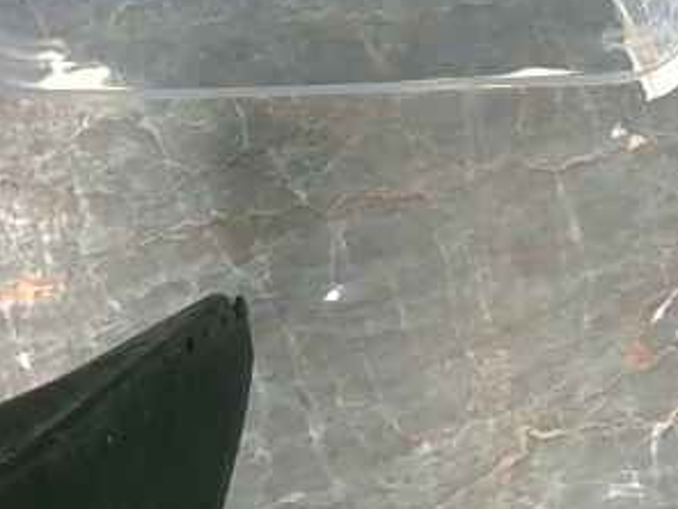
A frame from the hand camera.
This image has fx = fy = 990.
is the surface at (117, 475) closer than 20 centimetres to the camera
Reply YES or NO. -> YES
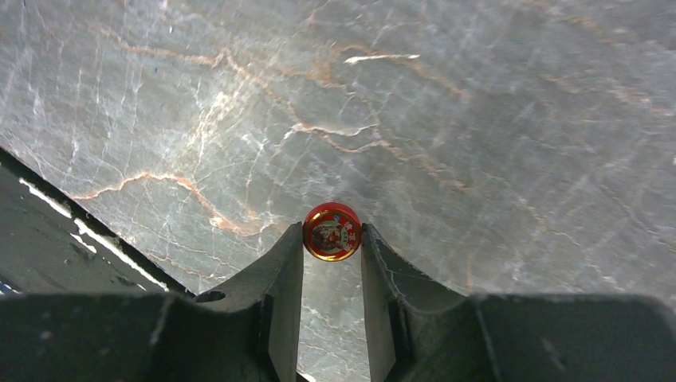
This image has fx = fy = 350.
is the surface at (142, 203) closer than 32 centimetres to the camera
Reply YES or NO. -> YES
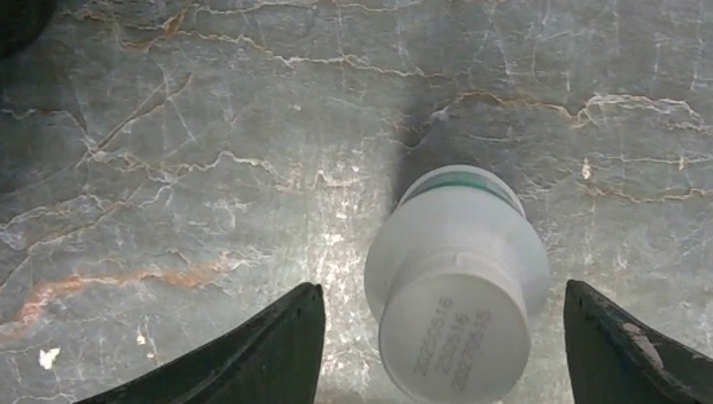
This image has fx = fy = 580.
is the surface at (147, 316) closer than 50 centimetres to the camera
Reply YES or NO. -> YES
